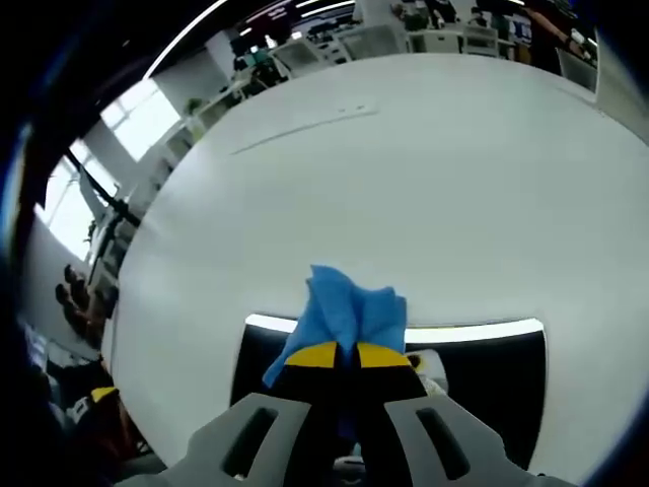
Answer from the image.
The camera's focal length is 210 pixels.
> In this picture, how far from the camera is the point at column 272, row 280 in inches?
7.1 inches.
> Now find how far the cloth near column 345, row 310 is from the point at column 334, row 264. Report lengths in inches.
2.3 inches.
> whats closer to the camera the point at column 221, row 228 or the cloth near column 345, row 310
The cloth near column 345, row 310.
> Which is further off, the point at column 389, row 363 or the point at column 339, row 74?
The point at column 339, row 74.
> Is it more than 29 inches from the camera to the point at column 414, row 91?
No.
> Depth estimate for the point at column 334, row 264, please. Report lengths in inches.
6.7 inches.
> Can you measure the point at column 221, row 228 to the point at column 272, row 280 in inches?
5.1 inches.
> What is the distance between the camera and the point at column 176, row 383 in inches?
6.1 inches.
